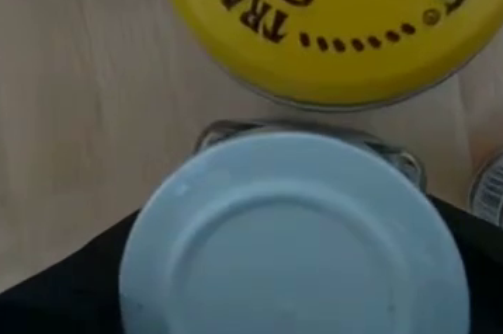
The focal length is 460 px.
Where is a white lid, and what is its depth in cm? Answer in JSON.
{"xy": [294, 278], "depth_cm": 5.7}
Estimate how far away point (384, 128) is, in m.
0.159
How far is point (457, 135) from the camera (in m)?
0.155
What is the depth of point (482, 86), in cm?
15.4
